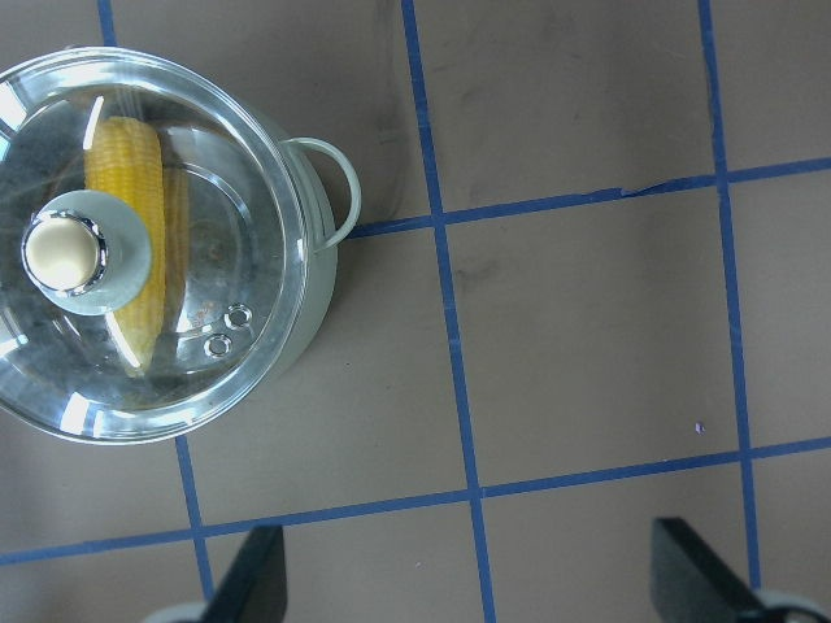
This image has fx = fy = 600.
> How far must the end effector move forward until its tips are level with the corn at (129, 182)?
Around 9.9 inches to go.
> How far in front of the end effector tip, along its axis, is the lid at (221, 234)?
10.6 inches or so.
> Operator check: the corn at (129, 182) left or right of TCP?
Left, that's it.
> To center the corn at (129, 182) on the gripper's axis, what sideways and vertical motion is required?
It's 8.1 inches to the left and 4.8 inches up in the gripper's frame.
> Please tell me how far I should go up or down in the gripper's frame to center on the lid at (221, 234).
In the gripper's own frame, the vertical correction needed to align with the lid at (221, 234) is 3.5 inches up.
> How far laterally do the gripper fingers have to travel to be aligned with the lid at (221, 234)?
It's 5.9 inches to the left.
